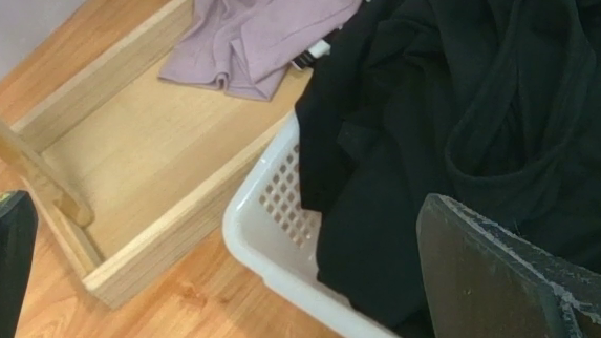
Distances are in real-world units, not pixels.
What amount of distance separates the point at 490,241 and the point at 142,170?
0.617 meters

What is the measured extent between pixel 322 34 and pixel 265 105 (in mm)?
93

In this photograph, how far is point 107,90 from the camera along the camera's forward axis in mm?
752

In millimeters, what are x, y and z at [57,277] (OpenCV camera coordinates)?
(-244, 109, 667)

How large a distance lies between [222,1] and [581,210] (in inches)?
18.01

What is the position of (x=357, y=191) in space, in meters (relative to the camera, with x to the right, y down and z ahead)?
(0.040, 0.016, 0.513)

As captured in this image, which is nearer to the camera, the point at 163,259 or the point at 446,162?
the point at 446,162

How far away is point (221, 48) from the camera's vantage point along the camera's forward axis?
2.425ft

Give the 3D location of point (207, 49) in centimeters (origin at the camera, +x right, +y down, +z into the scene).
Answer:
(-10.6, -13.3, 74.9)

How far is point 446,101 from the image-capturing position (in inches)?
18.43

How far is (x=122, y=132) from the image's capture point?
731mm

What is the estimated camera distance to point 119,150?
72.1 centimetres

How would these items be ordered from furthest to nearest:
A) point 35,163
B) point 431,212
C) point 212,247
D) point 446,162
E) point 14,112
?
point 14,112
point 212,247
point 35,163
point 446,162
point 431,212

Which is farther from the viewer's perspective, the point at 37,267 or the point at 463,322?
the point at 37,267

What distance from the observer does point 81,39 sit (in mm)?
828

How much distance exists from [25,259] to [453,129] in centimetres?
34.3

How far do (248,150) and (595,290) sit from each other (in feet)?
1.749

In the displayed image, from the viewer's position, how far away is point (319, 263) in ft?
1.704

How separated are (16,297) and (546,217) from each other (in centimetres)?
36.6

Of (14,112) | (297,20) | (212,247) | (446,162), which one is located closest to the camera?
(446,162)

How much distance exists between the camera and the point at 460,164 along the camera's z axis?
448 mm

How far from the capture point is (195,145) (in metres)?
0.699

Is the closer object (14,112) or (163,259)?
(163,259)
